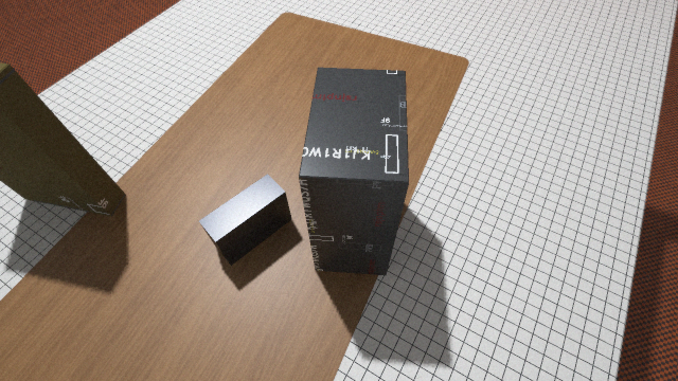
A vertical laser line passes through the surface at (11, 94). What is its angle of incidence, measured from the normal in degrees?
90
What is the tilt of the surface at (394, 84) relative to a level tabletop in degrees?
0
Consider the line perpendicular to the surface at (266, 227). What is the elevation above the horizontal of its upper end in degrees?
0
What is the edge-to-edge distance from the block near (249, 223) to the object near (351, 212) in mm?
32
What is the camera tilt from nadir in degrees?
34
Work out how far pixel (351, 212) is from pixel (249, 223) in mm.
125
